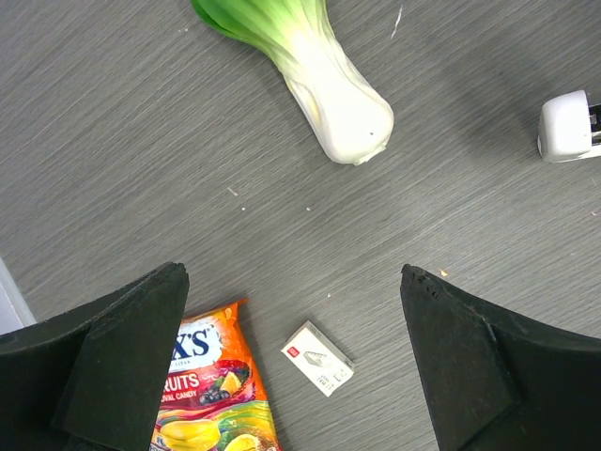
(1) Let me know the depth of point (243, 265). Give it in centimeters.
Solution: 31.7
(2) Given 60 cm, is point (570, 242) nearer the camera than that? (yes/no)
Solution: Yes
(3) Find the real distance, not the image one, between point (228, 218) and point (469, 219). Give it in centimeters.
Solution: 19.4
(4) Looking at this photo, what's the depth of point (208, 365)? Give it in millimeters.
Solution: 297
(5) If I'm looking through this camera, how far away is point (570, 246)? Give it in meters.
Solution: 0.267
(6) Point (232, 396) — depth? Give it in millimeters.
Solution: 300
